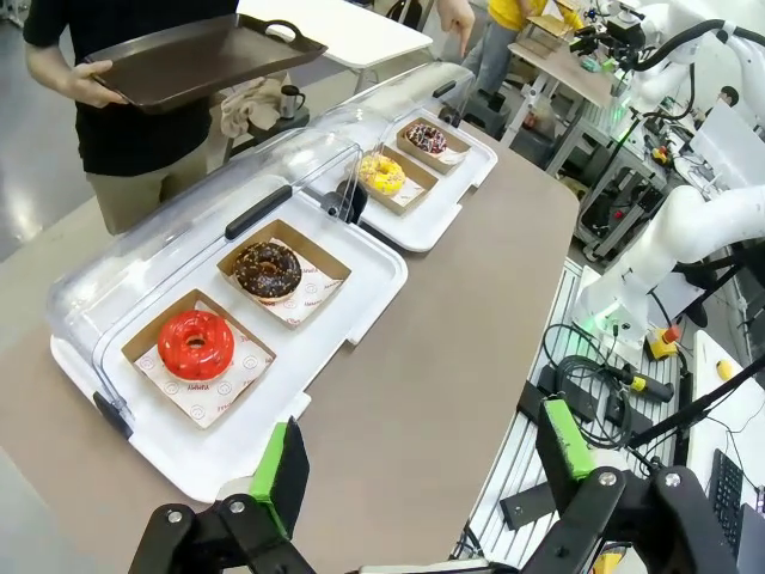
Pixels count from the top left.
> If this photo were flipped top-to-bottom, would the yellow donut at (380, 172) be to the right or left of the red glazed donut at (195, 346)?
right
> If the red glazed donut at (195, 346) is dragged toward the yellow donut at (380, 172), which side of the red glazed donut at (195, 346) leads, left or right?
right
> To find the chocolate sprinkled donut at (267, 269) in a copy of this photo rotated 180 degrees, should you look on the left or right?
right
